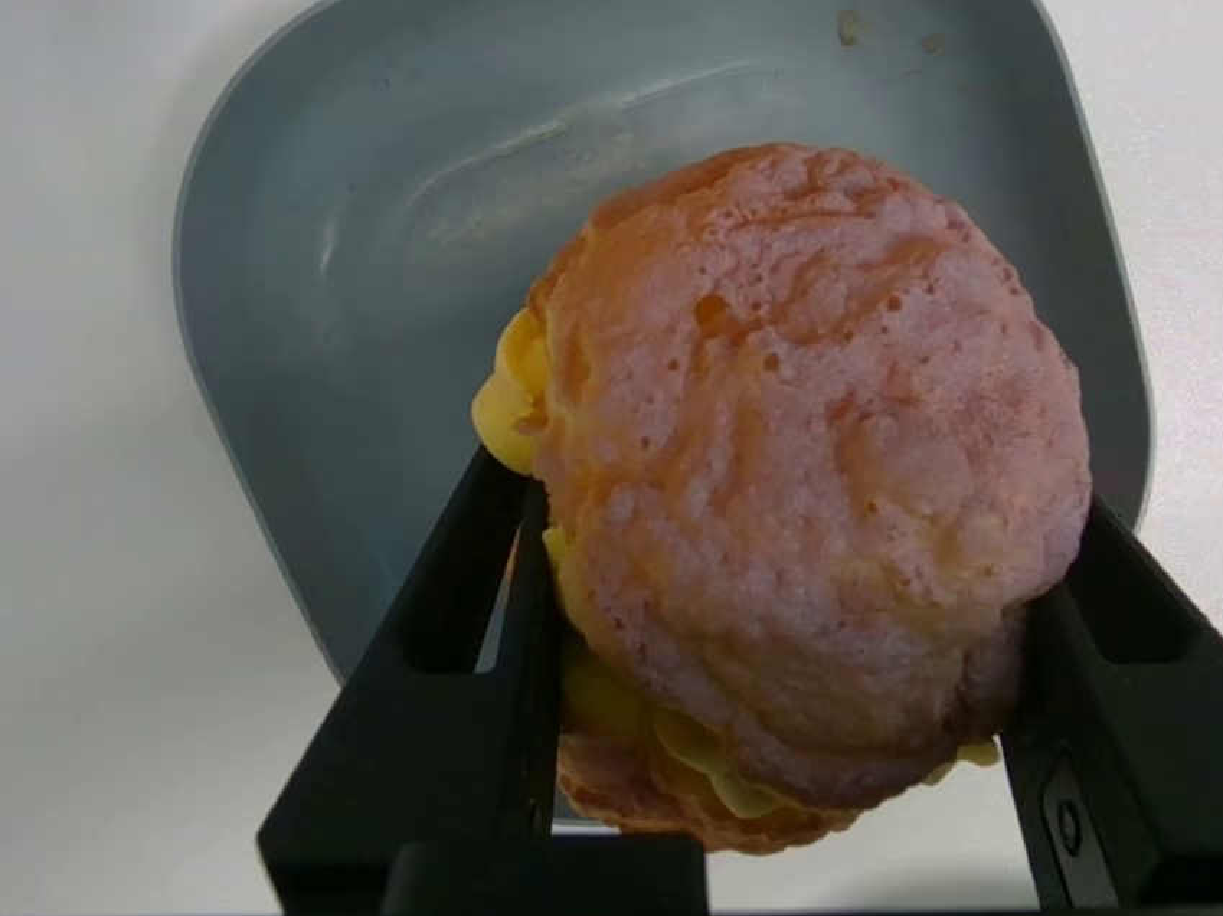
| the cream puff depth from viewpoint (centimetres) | 9 |
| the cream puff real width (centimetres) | 6 |
